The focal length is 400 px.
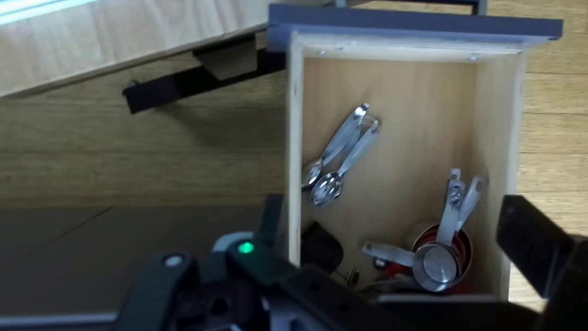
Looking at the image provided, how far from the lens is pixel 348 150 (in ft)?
1.77

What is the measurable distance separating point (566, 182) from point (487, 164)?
1.11 meters

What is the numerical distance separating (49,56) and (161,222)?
632 millimetres

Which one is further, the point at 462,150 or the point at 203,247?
the point at 203,247

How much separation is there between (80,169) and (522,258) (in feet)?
4.41

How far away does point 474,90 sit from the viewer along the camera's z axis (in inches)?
21.45

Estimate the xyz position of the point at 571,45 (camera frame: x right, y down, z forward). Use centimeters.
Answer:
(93.1, -40.2, 129.2)

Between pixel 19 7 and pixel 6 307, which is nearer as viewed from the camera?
pixel 19 7

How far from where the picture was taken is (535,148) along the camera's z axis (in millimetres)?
1338

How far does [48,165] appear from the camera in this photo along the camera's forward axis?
4.115 feet

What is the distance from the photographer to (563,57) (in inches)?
51.01

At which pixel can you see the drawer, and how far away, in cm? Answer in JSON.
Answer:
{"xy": [416, 108], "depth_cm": 54.6}

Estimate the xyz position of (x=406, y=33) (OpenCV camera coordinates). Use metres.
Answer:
(0.113, -0.133, 0.396)

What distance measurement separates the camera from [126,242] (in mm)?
842

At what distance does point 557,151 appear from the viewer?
53.01 inches

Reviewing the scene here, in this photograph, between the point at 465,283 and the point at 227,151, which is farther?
the point at 227,151

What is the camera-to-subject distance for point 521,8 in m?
1.26

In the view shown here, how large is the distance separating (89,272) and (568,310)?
0.72 metres
